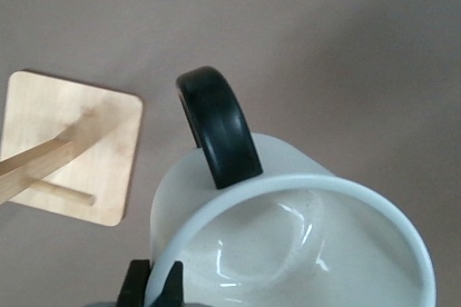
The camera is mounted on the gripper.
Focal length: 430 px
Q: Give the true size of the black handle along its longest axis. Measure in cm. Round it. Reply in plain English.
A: About 4 centimetres.
